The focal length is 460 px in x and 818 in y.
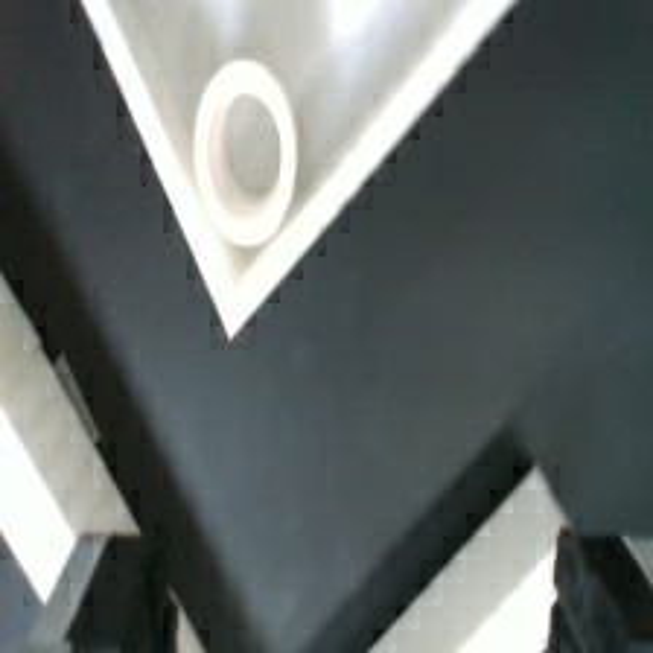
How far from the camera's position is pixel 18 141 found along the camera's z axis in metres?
0.174

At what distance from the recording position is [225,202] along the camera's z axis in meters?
0.155

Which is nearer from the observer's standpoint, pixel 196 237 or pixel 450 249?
pixel 196 237

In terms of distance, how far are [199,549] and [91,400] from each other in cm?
5.8

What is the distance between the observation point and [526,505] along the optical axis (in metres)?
0.196

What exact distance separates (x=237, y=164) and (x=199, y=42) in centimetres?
2.7

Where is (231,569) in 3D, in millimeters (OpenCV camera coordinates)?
(-45, 63, 207)

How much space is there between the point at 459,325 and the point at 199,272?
0.107m

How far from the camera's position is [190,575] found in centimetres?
20.7

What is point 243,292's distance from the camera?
156 millimetres

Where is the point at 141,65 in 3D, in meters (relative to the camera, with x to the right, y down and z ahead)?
(-0.061, -0.046, 0.148)

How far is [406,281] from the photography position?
189 mm

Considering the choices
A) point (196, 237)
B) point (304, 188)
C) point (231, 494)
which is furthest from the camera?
point (231, 494)

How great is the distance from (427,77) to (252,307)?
7.1cm

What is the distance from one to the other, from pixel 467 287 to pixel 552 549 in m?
0.066

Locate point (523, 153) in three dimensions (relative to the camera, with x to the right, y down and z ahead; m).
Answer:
(0.076, -0.037, 0.182)

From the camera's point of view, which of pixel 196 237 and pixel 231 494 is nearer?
pixel 196 237

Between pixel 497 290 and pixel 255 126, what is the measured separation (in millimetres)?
105

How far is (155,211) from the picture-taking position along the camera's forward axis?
18.0 centimetres

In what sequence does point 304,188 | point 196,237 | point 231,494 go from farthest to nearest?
point 231,494 → point 304,188 → point 196,237

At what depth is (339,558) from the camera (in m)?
0.209

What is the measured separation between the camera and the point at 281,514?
0.204 m
